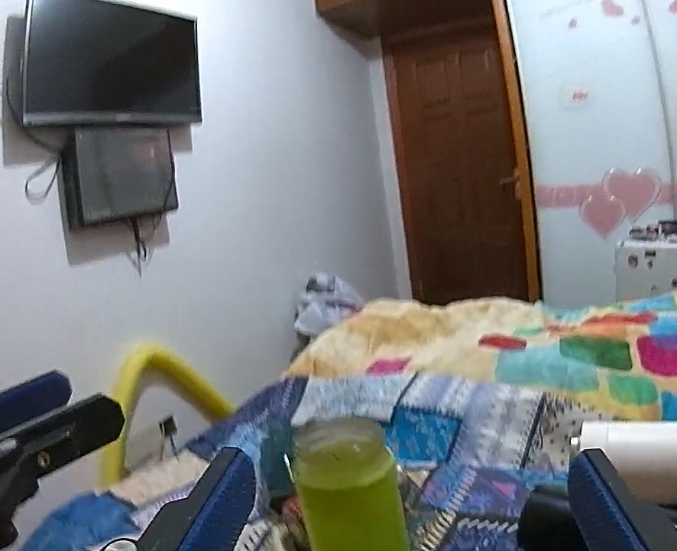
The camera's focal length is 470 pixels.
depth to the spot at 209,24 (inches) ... 69
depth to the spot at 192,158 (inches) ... 67
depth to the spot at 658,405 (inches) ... 24
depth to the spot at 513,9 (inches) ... 79
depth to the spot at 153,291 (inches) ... 60
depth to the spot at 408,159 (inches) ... 121
